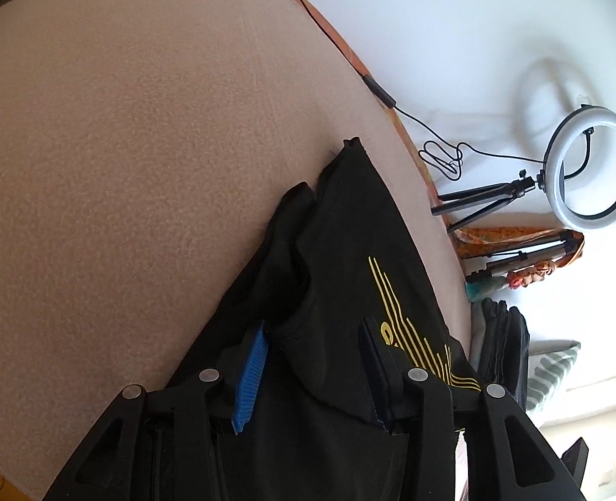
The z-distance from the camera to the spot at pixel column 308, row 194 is 16.5 centimeters.
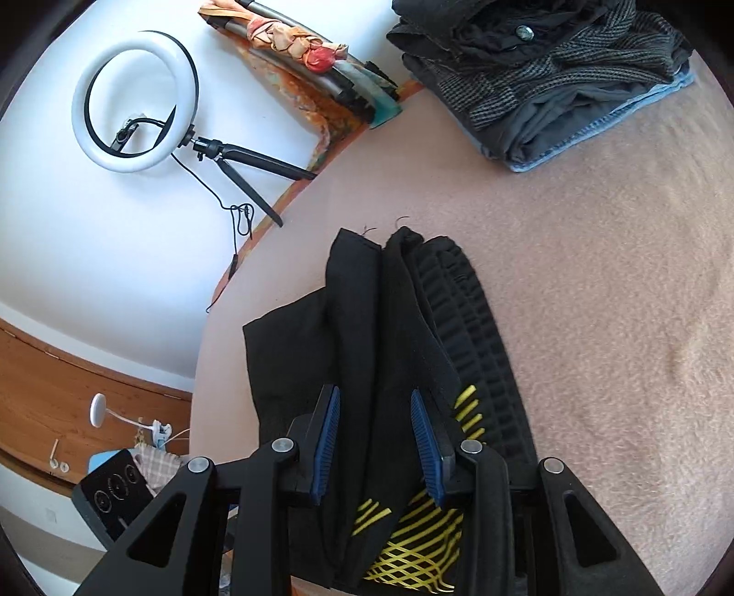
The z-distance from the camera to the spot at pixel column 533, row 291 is 12.5 centimeters.
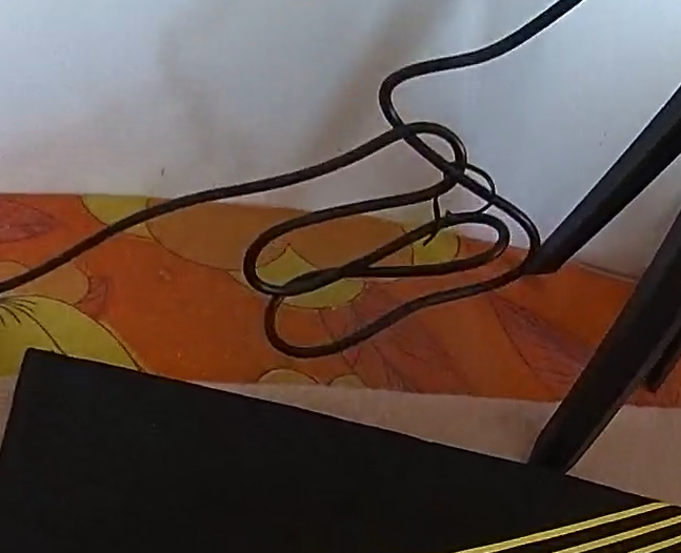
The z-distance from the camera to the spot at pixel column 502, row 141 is 27.7 centimeters.
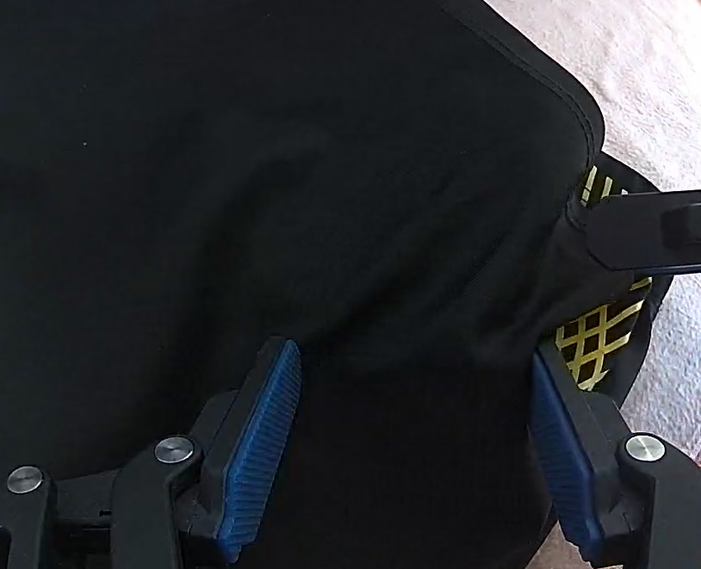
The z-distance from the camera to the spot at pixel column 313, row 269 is 13.9 centimeters.
